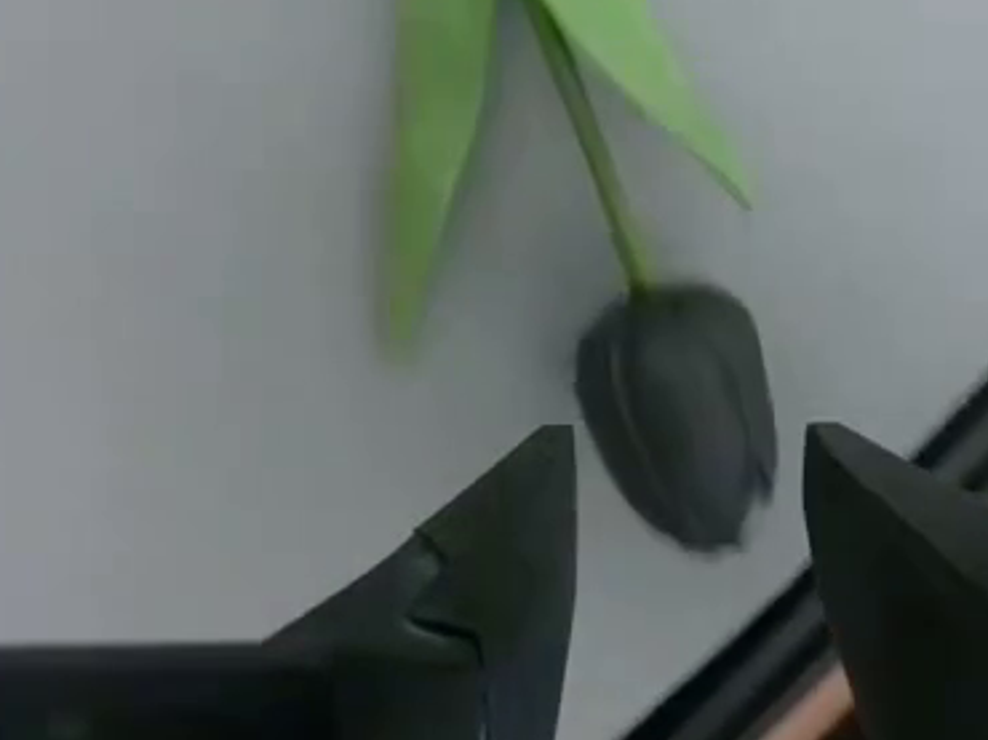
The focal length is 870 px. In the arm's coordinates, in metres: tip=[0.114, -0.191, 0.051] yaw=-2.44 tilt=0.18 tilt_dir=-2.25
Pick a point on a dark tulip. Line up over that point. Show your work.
Dark tulip: at (671, 386)
Spot straight below the gripper: (632, 355)
Error right in the image ≈ 0.005 m
Error up in the image ≈ -0.005 m
Image right, in the arm's axes = (cos(yaw), sin(yaw)) = (cos(-2.44), sin(-2.44)) = (-0.764, -0.645)
Image up, in the arm's axes = (-sin(yaw), cos(yaw)) = (0.645, -0.764)
Move = error right × image right + error up × image up = 0.005 × (-0.764, -0.645) + (-0.005) × (0.645, -0.764) = (-0.007, 0.001) m
Target = tip + move = (0.114, -0.191) + (-0.007, 0.001) = (0.107, -0.190) m
Length of the move = √((-0.007)² + 0.001²) = 0.007 m
Lined up to begin with (within 0.02 m)? 0.007 < 0.02, so yes
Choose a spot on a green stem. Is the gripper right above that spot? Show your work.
Green stem: at (554, 44)
Spot straight below the gripper: (632, 355)
Error right in the image ≈ -0.011 m
Error up in the image ≈ 0.049 m
Image right, in the arm's axes = (cos(yaw), sin(yaw)) = (cos(-2.44), sin(-2.44)) = (-0.764, -0.645)
Image up, in the arm's axes = (-sin(yaw), cos(yaw)) = (0.645, -0.764)
Move = error right × image right + error up × image up = -0.011 × (-0.764, -0.645) + 0.049 × (0.645, -0.764) = (0.040, -0.030) m
Target = tip + move = (0.114, -0.191) + (0.040, -0.030) = (0.154, -0.221) m
Length of the move = √(0.040² + (-0.030)²) = 0.050 m
Lined up (within 0.02 m)? 0.050 ≥ 0.02, so no
